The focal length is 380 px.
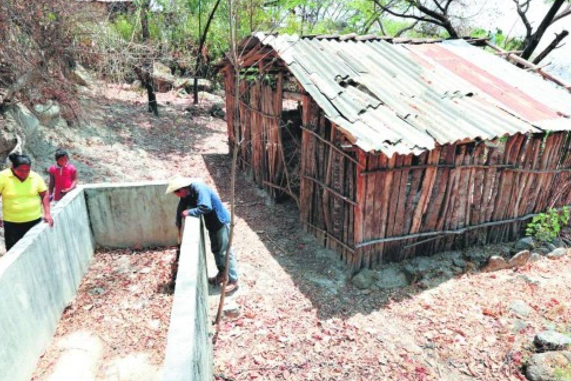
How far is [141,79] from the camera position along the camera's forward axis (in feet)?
46.8

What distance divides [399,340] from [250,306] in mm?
2030

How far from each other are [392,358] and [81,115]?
1084cm

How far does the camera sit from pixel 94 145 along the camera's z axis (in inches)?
446

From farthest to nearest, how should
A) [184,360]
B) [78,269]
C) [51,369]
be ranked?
[78,269] → [51,369] → [184,360]

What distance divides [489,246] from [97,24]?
1028 centimetres

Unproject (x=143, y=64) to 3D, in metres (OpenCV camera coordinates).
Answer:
(-4.83, -4.23, 12.84)

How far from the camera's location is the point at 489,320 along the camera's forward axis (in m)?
5.49

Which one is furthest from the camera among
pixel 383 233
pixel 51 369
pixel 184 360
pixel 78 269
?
pixel 383 233

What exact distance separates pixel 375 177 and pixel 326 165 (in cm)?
110

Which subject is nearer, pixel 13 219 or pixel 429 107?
pixel 13 219

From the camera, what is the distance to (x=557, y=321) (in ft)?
18.2

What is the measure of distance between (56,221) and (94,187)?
48.1 inches

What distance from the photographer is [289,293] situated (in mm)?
5758

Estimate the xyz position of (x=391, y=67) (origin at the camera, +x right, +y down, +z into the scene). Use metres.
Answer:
(2.05, -2.37, 7.65)

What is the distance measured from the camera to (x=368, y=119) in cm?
591

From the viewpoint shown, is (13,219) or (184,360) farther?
(13,219)

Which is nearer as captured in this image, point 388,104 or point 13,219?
point 13,219

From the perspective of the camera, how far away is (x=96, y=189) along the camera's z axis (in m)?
5.82

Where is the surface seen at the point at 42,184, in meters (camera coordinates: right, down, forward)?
(-3.07, -0.07, 4.65)

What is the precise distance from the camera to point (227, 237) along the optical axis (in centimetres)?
524

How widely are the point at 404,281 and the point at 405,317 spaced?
89 centimetres

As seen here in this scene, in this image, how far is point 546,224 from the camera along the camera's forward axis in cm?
751
